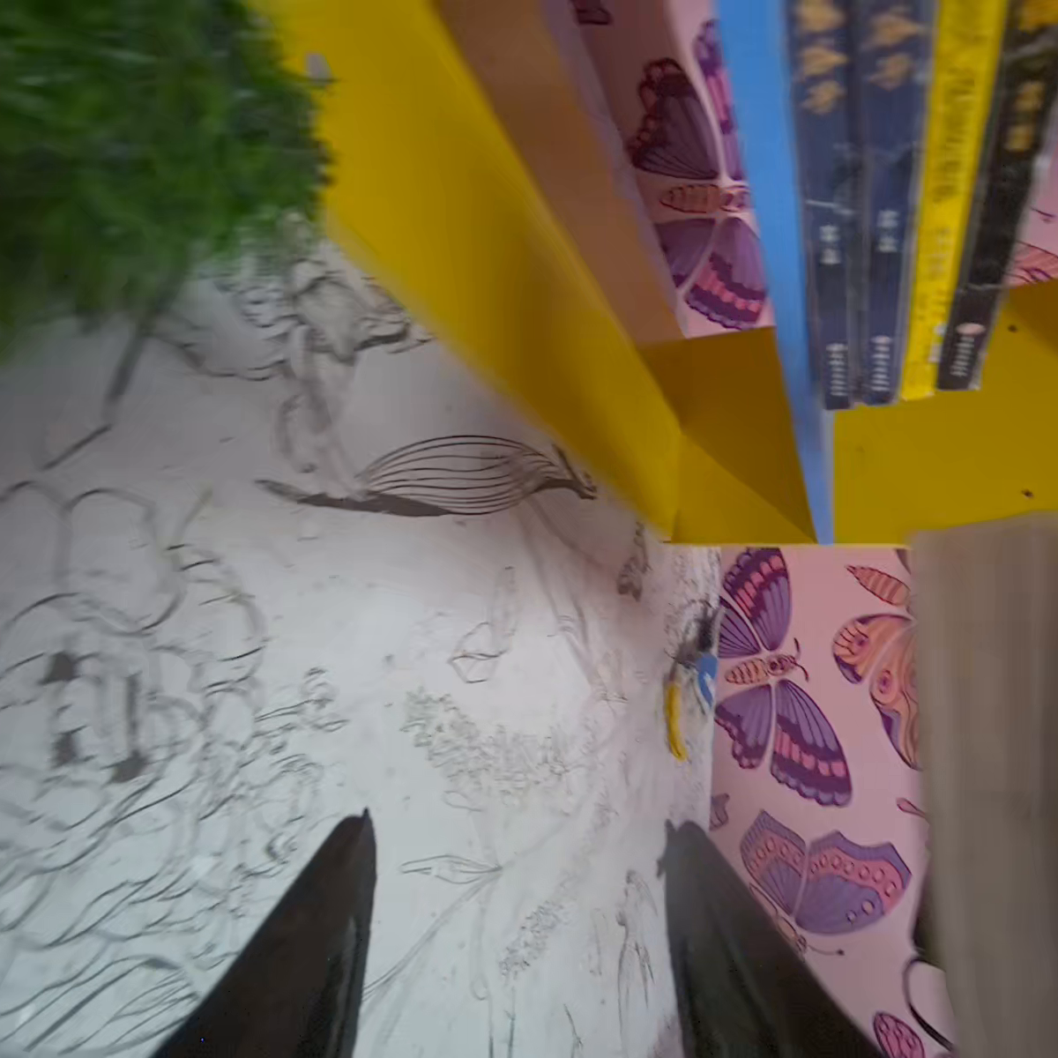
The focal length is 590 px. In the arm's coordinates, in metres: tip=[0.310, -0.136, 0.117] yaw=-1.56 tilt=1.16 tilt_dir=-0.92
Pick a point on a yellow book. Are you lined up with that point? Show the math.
Yellow book: pixel (959, 97)
Where the gripper would land, going straight down: (125, 769)
Gap right in the picture ≈ 0.066 m
Gap up in the picture ≈ 0.140 m
Picture right, in the arm's axes = (cos(yaw), sin(yaw)) = (cos(-1.56), sin(-1.56)) = (0.011, -1.000)
Picture up, in the arm's axes = (-sin(yaw), cos(yaw)) = (1.000, 0.011)
Move = gap right × picture right + gap up × picture up = 0.066 × (0.011, -1.000) + 0.140 × (1.000, 0.011) = (0.141, -0.064) m
Target = tip + move = (0.310, -0.136) + (0.141, -0.064) = (0.451, -0.200) m
Length of the move = √(0.141² + (-0.064)²) = 0.155 m
Lined up (within 0.02 m)? 0.155 ≥ 0.02, so no
